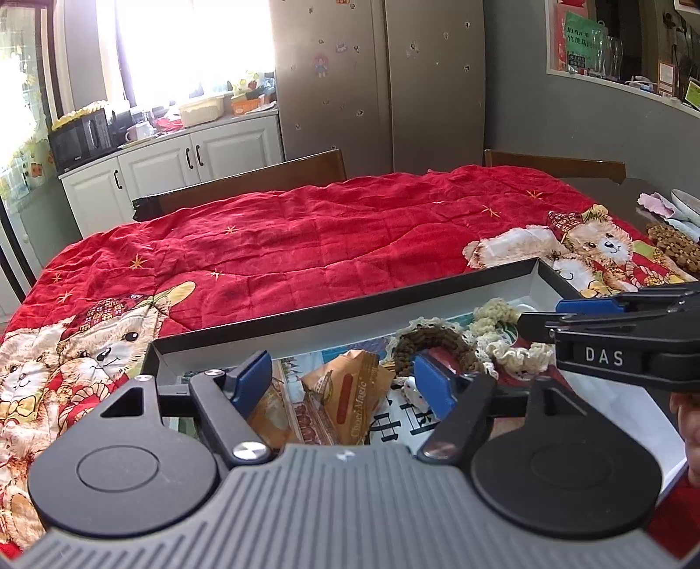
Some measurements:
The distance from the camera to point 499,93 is 1.178 metres.
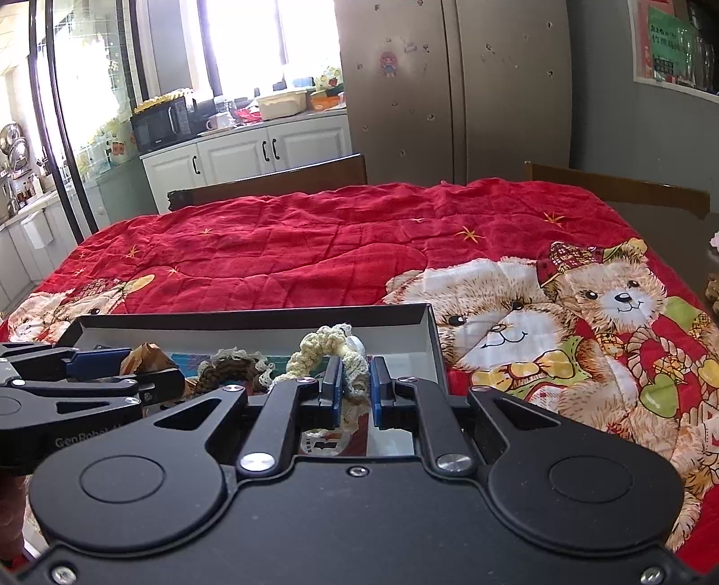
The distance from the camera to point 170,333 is 0.231 metres.
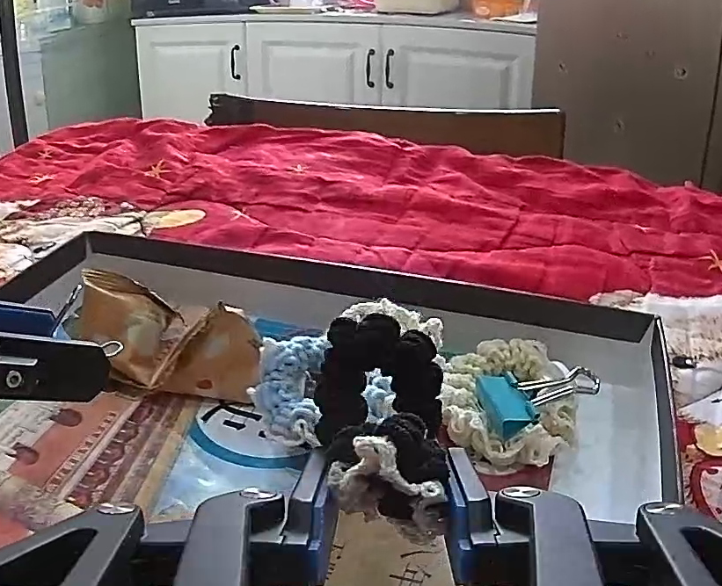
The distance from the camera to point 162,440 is 0.258 metres.
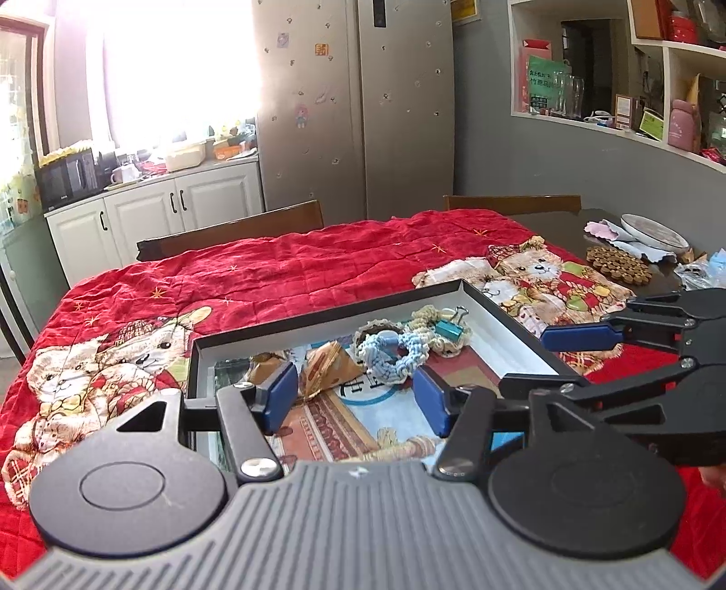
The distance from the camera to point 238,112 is 1.730 metres.
